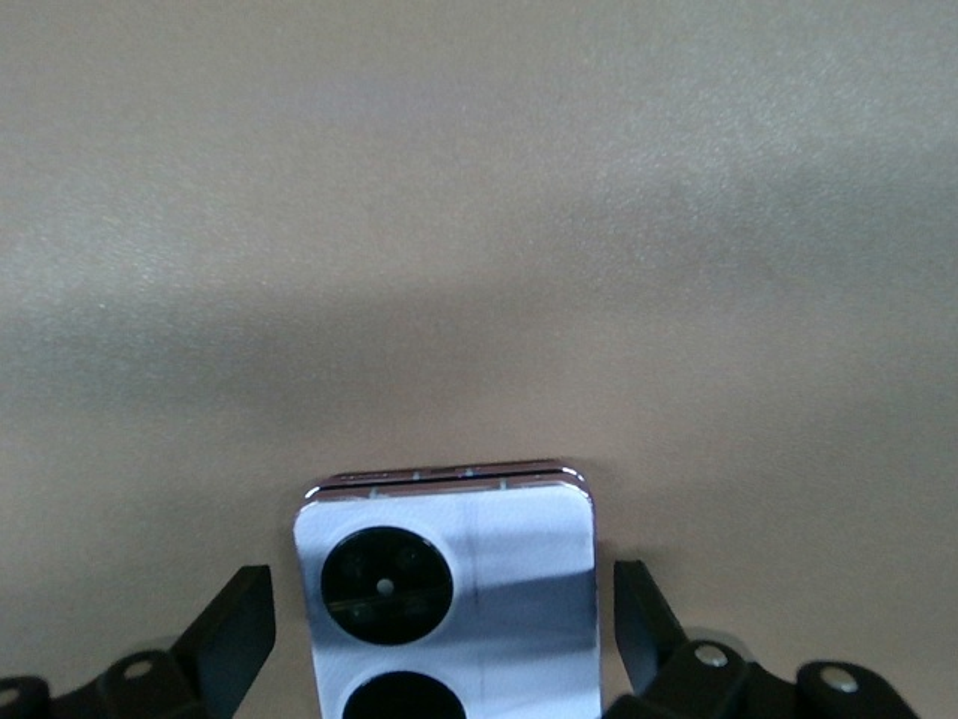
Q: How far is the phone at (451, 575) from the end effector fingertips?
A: Around 2.9 cm.
